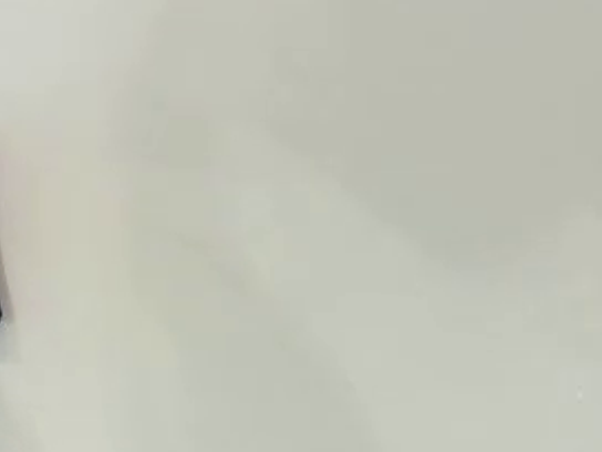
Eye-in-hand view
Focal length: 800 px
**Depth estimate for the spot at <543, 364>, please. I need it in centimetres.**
31.0

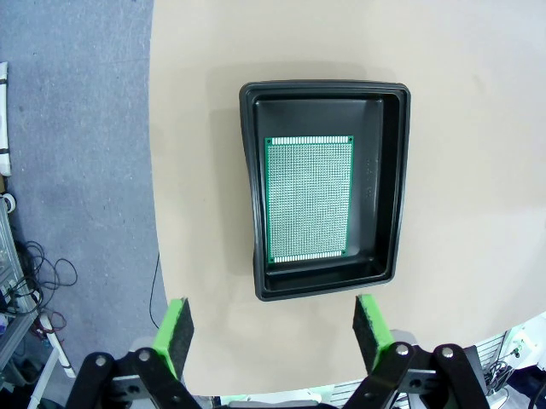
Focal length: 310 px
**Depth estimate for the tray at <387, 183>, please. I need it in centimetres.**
26.5

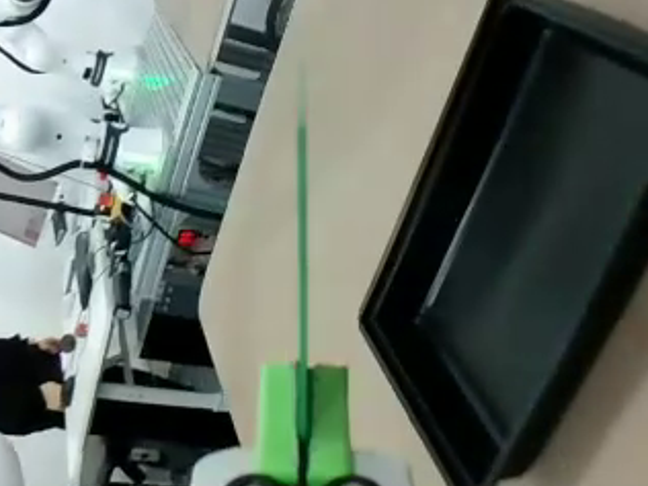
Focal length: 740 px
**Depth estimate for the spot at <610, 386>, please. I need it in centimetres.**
25.7

